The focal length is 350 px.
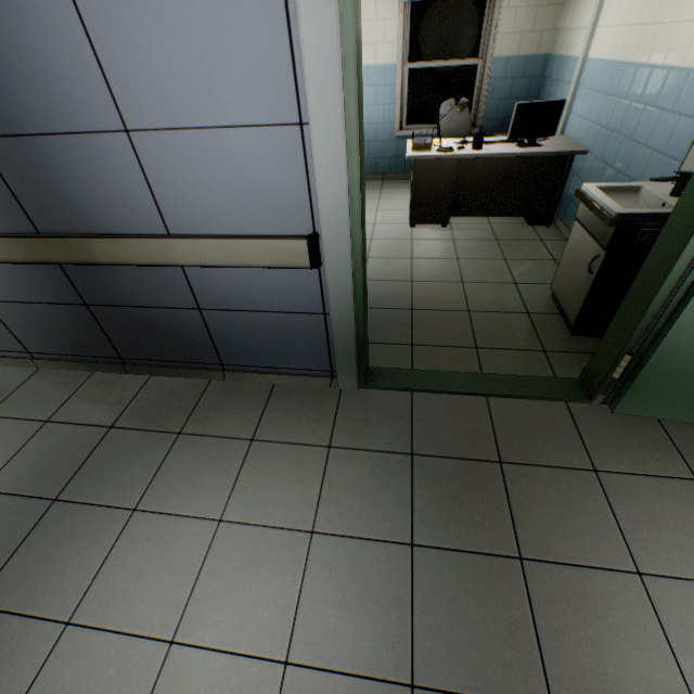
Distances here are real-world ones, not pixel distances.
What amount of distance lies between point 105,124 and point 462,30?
558cm

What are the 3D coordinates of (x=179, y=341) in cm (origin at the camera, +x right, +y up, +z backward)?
(-118, 4, -244)

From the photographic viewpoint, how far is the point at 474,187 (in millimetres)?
4148

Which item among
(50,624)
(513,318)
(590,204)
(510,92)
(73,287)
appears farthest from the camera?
(510,92)

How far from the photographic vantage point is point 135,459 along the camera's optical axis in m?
2.15

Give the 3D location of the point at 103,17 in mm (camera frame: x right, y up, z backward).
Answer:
(-927, 1253, -1321)

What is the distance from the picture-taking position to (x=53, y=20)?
4.42ft

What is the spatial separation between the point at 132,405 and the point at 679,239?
131 inches

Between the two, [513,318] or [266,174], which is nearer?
[266,174]

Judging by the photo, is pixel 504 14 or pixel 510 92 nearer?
pixel 504 14

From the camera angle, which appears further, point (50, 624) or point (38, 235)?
point (38, 235)

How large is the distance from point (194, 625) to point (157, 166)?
6.86 ft

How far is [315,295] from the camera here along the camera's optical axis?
203 centimetres

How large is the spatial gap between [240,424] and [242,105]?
69.6 inches

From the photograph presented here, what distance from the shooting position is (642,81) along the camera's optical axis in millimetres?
2896

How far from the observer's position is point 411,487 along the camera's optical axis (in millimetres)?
1915

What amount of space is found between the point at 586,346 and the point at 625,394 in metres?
0.72

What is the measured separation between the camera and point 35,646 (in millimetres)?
1480

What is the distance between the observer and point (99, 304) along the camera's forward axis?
2.31 m

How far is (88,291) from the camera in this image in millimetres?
2246

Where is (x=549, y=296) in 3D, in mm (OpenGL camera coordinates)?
(1871, 467, -3211)

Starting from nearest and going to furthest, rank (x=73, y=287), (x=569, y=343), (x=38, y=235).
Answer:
(x=38, y=235), (x=73, y=287), (x=569, y=343)

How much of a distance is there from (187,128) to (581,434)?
8.75 ft
